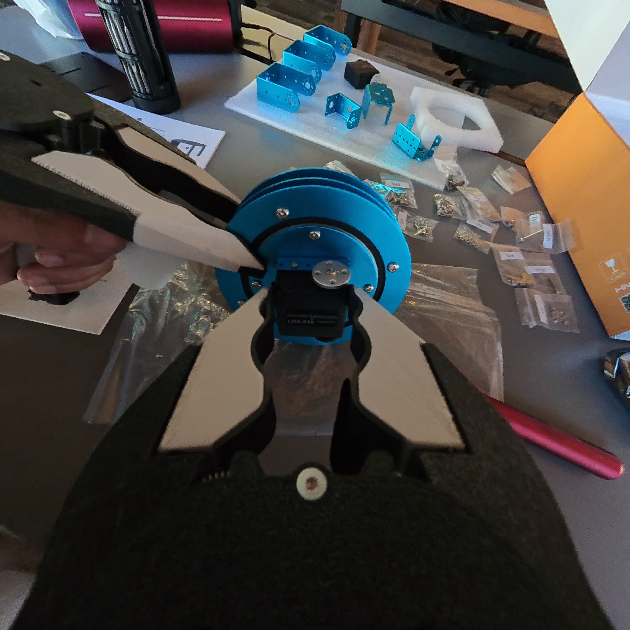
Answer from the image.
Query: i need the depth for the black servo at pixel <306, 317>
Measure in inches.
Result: 5.8 inches
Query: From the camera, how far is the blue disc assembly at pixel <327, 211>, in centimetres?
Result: 13.4 centimetres
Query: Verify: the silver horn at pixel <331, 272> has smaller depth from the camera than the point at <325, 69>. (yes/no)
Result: yes
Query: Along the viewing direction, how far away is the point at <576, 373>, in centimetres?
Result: 23.7 centimetres
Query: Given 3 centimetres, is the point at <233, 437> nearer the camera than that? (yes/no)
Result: no
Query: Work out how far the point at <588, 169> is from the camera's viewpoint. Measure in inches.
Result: 11.7 inches
